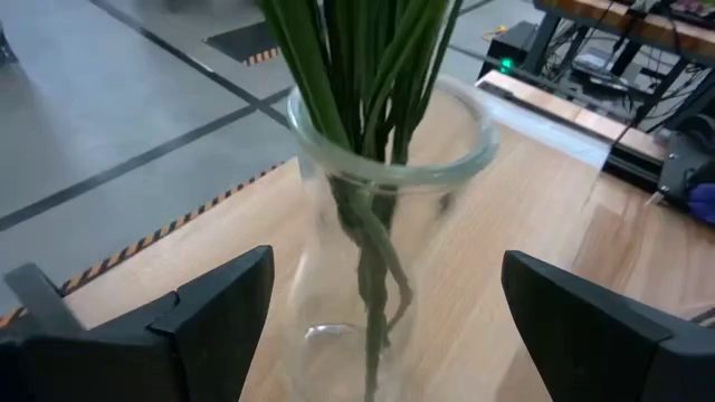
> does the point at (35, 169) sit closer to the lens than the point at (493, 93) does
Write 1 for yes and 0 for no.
0
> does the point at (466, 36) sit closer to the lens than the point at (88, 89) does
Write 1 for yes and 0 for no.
0
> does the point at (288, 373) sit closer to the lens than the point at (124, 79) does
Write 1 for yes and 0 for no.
1
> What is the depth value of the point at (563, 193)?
0.29 metres
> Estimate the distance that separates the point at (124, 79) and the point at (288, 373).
2.54 metres
